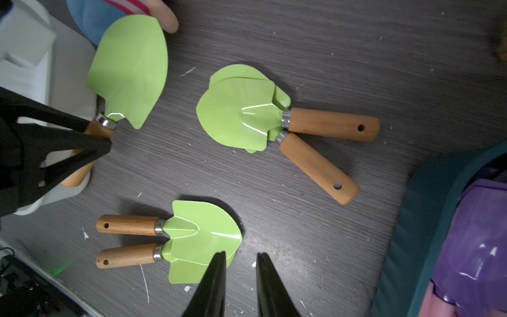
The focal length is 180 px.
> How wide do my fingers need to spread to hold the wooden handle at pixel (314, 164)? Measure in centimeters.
Approximately 2.2 cm
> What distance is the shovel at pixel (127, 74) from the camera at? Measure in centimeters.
Approximately 17.3 cm
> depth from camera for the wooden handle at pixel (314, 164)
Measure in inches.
Approximately 6.6 in
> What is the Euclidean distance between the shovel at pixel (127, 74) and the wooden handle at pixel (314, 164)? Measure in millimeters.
Approximately 197 mm
